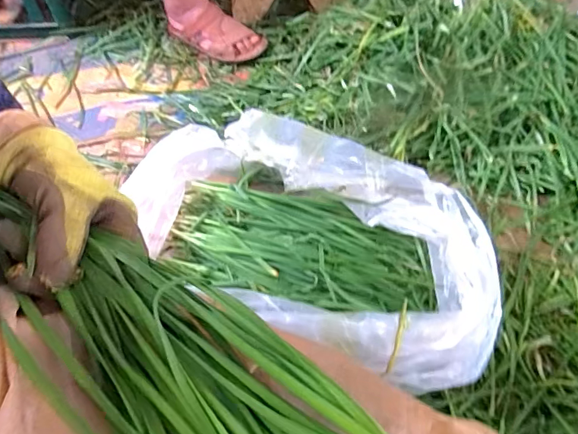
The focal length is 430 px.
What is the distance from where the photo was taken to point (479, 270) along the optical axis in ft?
1.997

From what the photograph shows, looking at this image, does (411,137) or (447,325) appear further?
(411,137)

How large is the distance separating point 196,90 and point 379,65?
40.8cm

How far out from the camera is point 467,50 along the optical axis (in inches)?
32.60

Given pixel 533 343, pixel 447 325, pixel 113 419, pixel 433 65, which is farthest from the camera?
pixel 433 65

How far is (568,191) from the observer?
0.776 meters

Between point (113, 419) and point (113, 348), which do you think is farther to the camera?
point (113, 348)

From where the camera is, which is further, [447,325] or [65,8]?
[65,8]

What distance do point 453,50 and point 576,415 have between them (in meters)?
0.631

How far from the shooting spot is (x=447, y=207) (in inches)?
27.22

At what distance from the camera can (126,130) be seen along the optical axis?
888mm

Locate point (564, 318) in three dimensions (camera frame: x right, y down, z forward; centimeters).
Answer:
(43.1, 15.9, 67.3)

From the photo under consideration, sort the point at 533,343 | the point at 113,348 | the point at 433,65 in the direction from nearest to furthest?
the point at 113,348 → the point at 533,343 → the point at 433,65

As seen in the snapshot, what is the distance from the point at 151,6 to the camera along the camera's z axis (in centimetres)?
105.6

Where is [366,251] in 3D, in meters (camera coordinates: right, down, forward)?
(0.128, 0.058, 0.707)

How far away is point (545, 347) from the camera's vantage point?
0.648 m

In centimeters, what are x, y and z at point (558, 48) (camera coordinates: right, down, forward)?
(53.0, -33.2, 84.5)

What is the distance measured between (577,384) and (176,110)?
855 millimetres

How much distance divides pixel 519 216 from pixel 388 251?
26.7 centimetres

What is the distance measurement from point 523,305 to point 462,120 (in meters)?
0.345

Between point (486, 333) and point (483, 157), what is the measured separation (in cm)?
37.1

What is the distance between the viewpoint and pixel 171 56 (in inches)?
39.49

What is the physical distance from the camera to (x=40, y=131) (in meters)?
0.308
